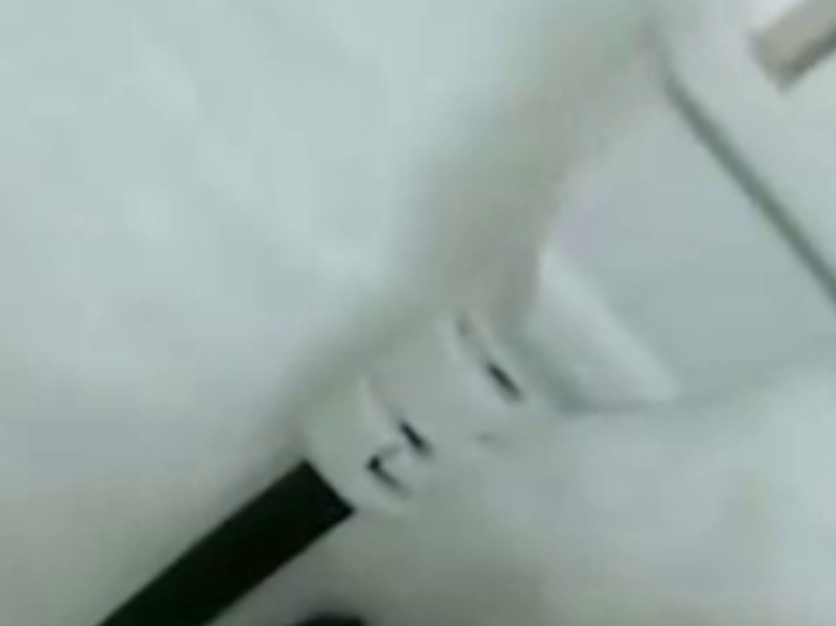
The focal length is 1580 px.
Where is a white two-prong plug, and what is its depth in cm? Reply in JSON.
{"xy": [718, 239], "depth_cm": 9.0}
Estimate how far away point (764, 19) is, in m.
0.09
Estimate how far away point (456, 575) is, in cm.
11.4
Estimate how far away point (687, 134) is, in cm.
8.7
